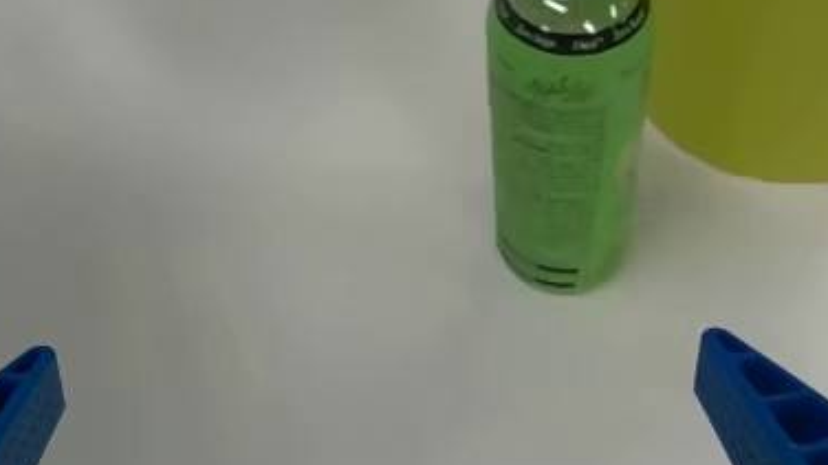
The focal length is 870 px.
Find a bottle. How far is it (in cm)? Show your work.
Position in the image: (569, 45)
Opposite edges: (489, 82), (646, 82)
Apparent span = 646 - 489 = 157 px
True span ≈ 5.8 cm
Depth = focal length × true span / apparent span = 870 × 5.8 / 157 = 32.1 cm
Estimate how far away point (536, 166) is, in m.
0.347
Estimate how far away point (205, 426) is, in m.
0.390
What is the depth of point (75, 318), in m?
0.436
